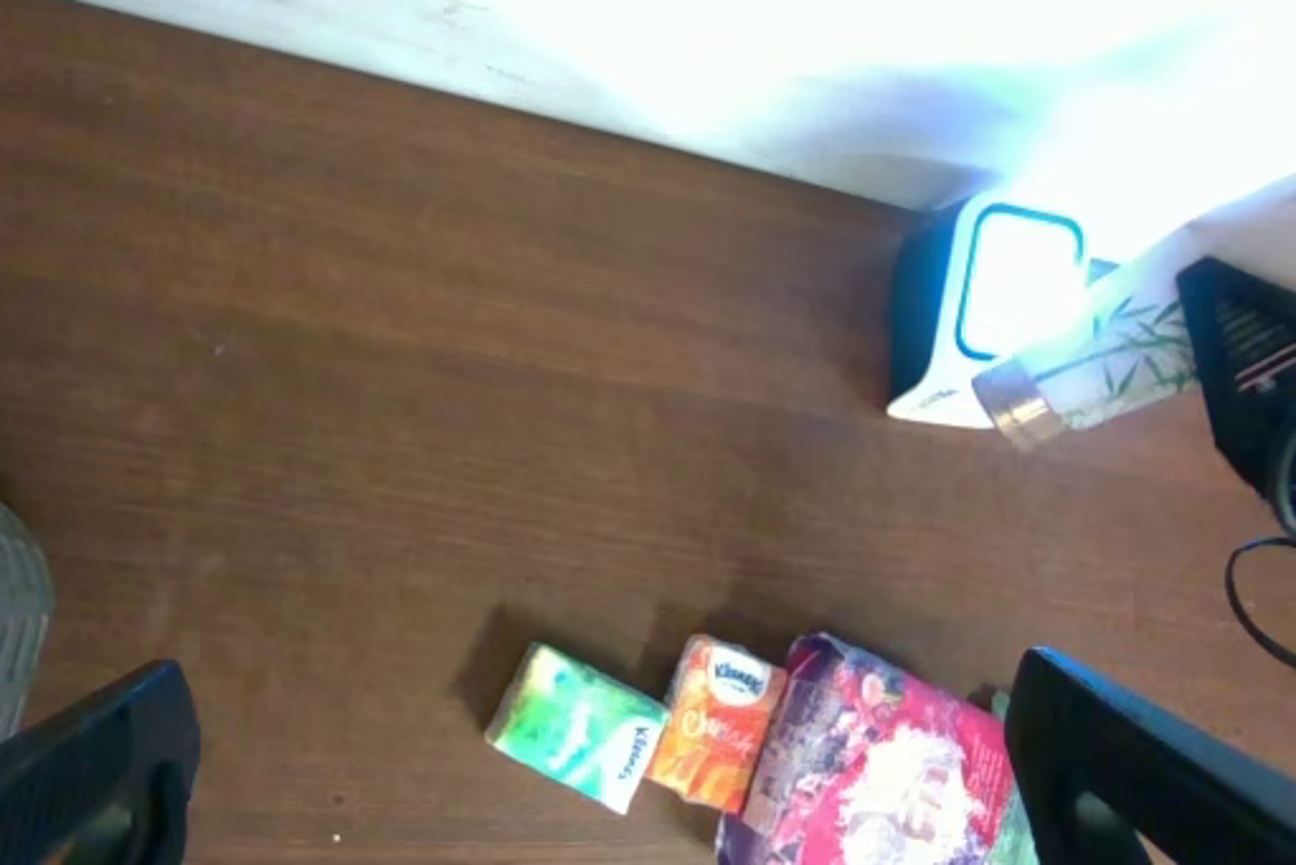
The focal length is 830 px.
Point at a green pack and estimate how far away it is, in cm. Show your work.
Position in the image: (574, 724)
Edges: (507, 691), (647, 761)
Size in pixels = √((647 − 507)² + (761 − 691)²) = 157 px
True size ≈ 7.7 cm
Depth = focal length × true size ÷ size in pixels = 830 × 7.7 ÷ 157 = 40.7 cm
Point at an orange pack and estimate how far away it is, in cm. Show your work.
Position in the image: (726, 686)
Edges: (688, 801), (740, 650)
Size in pixels = √((740 − 688)² + (801 − 650)²) = 160 px
True size ≈ 7.8 cm
Depth = focal length × true size ÷ size in pixels = 830 × 7.8 ÷ 160 = 40.5 cm
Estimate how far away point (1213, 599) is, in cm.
54.7
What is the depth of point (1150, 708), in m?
0.077
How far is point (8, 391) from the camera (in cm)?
38.3
